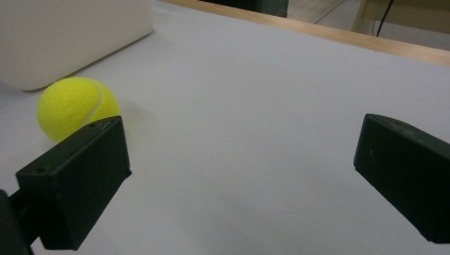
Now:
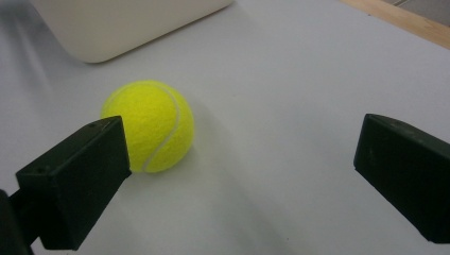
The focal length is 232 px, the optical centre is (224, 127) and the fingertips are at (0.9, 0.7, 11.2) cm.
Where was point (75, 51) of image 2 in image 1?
[14, 80]
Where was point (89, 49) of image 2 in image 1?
[28, 75]
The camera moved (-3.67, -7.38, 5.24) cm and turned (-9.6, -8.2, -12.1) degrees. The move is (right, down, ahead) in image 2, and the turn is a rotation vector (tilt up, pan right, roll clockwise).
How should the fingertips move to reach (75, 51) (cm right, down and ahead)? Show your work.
Match in image 1: (14, 80)
Lens distortion: small
With the camera's turn undone = (14, 80) rotated by (9.6, 8.2, 12.1) degrees = (74, 7)
Disparity in y = 7 - 51 = -44 px
Pixels from centre = 7 - 127 = -120 px
Depth = (focal length * move down - pixels from centre * move ahead) / disparity = (232 * (-7.38) - (-120) * 5.24) / (-44) = (-1712.16 - (-628.8)) / (-44) = -1083.36 / (-44) = 24.6 cm
Right of the camera ≈ -16.0 cm
Down from the camera ≈ -8.1 cm
Offset = (right, down, depth) - fingertips = (-16.0, -8.1, 24.6) - (0.9, 0.7, 11.2) = (-16.9, -8.8, 13.4) cm
Would the fingertips close on that exact spot? no
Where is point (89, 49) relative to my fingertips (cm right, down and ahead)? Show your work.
Match in image 1: (28, 75)
Lens distortion: small
With the camera's turn undone = (28, 75) rotated by (9.6, 8.2, 12.1) degrees = (87, 4)
Disparity in y = 4 - 49 = -45 px
Pixels from centre = 4 - 127 = -123 px
Depth = (focal length * move down - pixels from centre * move ahead) / disparity = (232 * (-7.38) - (-123) * 5.24) / (-45) = (-1712.16 - (-644.52)) / (-45) = -1067.64 / (-45) = 23.7 cm
Right of the camera ≈ -14.0 cm
Down from the camera ≈ -8.0 cm
Offset = (right, down, depth) - fingertips = (-14.0, -8.0, 23.7) - (0.9, 0.7, 11.2) = (-14.9, -8.7, 12.5) cm
Would the fingertips close on that exact spot? no
